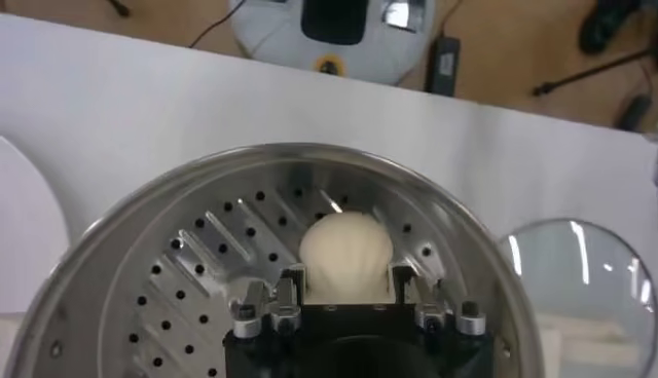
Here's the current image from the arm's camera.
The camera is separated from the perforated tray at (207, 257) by 248 mm.
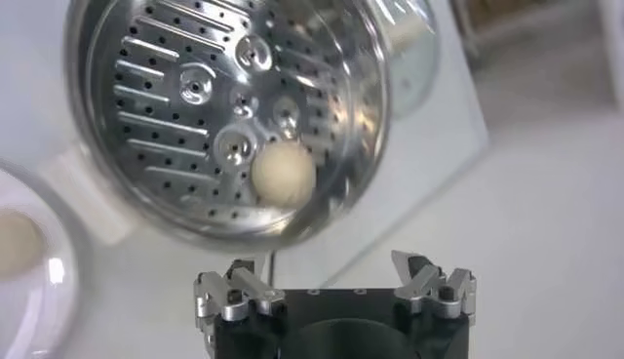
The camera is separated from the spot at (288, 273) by 538 mm.
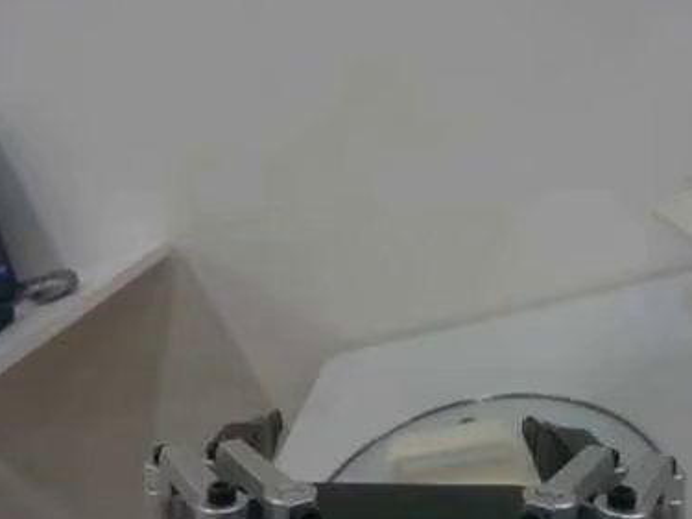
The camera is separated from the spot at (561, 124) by 659 mm.
